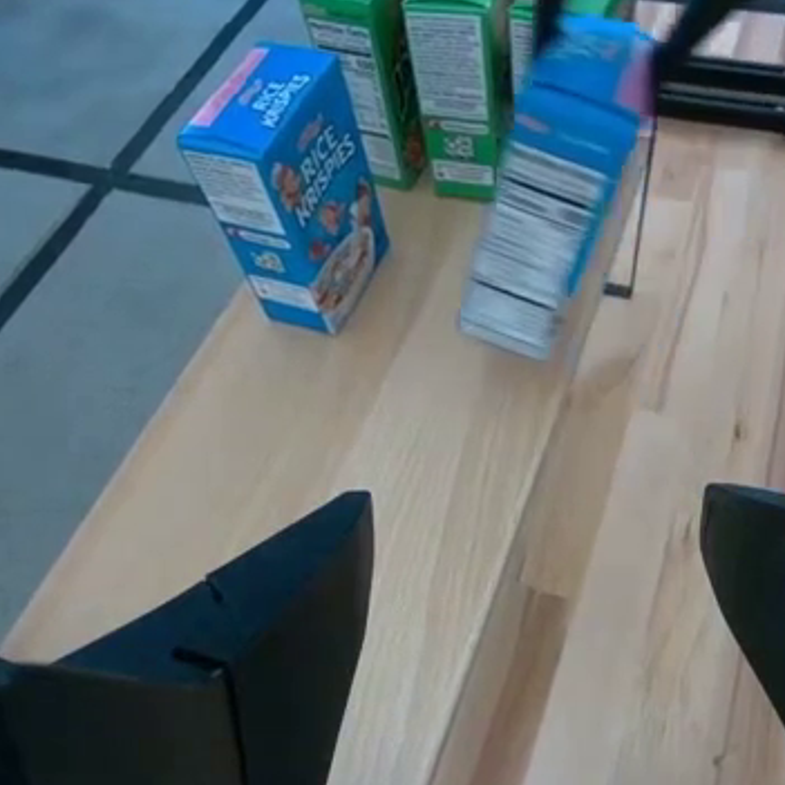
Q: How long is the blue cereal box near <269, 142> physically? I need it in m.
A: About 0.132m.
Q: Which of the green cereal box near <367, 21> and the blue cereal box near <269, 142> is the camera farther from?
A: The green cereal box is farther.
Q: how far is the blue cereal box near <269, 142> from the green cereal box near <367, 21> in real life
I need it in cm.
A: Close to 10.5cm.
